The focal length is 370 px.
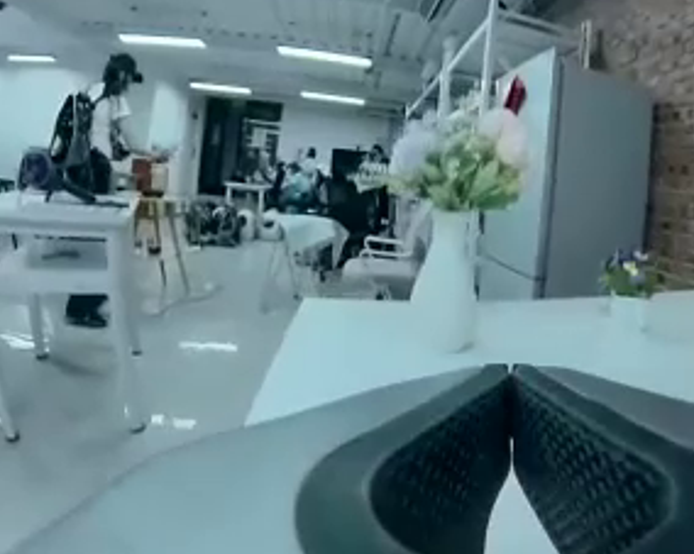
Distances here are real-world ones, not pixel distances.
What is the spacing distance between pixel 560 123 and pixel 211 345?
2183mm

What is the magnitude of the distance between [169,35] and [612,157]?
527.7cm

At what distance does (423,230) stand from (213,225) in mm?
3251

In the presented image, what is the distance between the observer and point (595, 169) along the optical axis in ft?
3.550

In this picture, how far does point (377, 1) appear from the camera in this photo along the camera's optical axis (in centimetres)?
290.0

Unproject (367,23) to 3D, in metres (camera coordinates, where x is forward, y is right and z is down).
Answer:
(3.529, 0.037, -2.726)

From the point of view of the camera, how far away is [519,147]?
1.402ft

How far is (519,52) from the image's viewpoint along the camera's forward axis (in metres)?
1.611

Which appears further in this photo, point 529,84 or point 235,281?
point 235,281

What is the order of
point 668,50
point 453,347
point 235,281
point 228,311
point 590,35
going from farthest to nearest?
point 235,281 > point 228,311 > point 590,35 > point 668,50 > point 453,347

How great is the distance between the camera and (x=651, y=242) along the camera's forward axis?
3.859 feet

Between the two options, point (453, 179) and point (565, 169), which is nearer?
point (453, 179)

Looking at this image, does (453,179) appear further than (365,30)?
No

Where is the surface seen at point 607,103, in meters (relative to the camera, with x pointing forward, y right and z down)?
(1.009, 0.922, -0.621)

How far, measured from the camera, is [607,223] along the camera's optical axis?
3.750 feet

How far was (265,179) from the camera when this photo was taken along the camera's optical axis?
4766mm

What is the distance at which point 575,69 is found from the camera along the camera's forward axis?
0.976 metres

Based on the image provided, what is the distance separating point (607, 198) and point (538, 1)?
1943 millimetres

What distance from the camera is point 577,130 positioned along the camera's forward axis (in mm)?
1042

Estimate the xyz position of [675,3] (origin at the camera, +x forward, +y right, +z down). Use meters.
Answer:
(0.807, 1.264, -1.102)

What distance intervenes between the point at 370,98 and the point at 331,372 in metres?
4.184

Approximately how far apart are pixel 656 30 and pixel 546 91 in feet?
2.407

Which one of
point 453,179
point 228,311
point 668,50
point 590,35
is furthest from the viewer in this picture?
point 228,311
